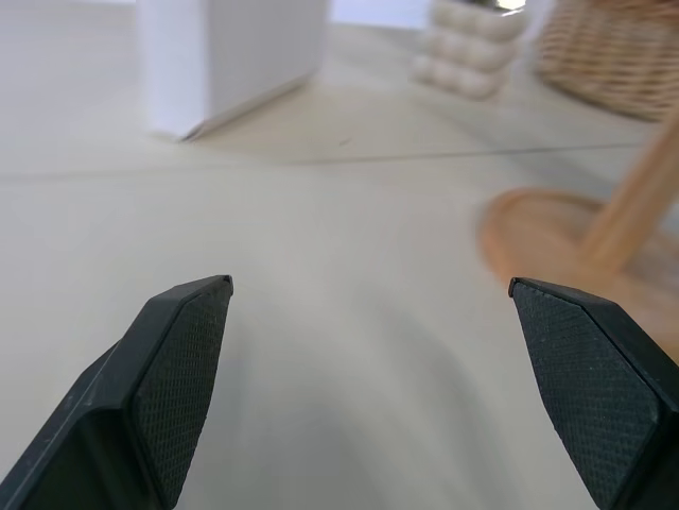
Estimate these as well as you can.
How much distance separates the camera from the surface at 514,225?
=> 22.1 centimeters
How much distance separates the camera from the surface at 401,424?
=> 13.0 centimeters
How much distance separates the camera from the surface at 624,38?
=> 43.7 centimeters
How much distance separates the camera from the surface at 638,43?
=> 43.0 centimeters
How much distance separates the camera from the surface at 593,105?
=> 45.5 centimeters
How much distance separates the camera from the surface at 638,347?
=> 6.4 centimeters
Depth estimate for the surface at 152,490, please.
=> 6.3 centimeters
